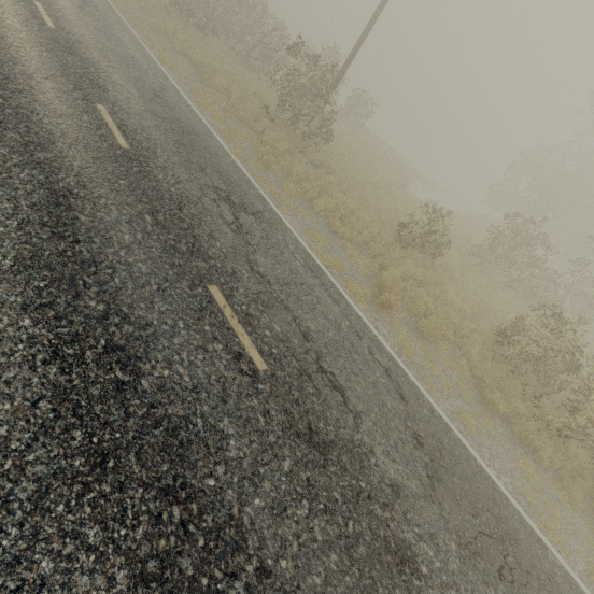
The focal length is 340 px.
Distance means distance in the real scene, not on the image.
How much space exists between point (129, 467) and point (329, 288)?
18.6ft

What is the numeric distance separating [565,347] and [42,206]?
12.7 meters

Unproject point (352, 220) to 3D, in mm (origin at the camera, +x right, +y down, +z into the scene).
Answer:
(1891, -2623, 11811)

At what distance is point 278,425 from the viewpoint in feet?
15.5

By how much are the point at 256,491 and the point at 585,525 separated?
8101 mm

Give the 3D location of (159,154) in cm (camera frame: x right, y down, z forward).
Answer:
(-322, -334, 809)

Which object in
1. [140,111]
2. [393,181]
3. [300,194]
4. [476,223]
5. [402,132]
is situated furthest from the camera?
[402,132]

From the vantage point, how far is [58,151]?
6244 mm

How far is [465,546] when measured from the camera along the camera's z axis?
5.03 m

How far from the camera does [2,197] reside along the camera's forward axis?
495 centimetres

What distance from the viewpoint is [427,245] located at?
13662 millimetres

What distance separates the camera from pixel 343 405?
5.67m

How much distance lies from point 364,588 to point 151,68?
15.0 m

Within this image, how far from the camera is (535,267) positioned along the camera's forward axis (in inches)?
655

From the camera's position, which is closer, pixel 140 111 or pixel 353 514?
pixel 353 514

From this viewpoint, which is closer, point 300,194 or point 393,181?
point 300,194

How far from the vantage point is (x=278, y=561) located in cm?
359

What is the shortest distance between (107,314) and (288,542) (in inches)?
140

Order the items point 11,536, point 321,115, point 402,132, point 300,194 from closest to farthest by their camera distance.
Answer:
1. point 11,536
2. point 300,194
3. point 321,115
4. point 402,132

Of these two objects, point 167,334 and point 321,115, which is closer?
point 167,334

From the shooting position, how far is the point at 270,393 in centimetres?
502

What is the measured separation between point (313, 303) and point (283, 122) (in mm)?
12615

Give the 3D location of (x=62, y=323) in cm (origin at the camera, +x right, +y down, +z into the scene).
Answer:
(-284, 32, 415)
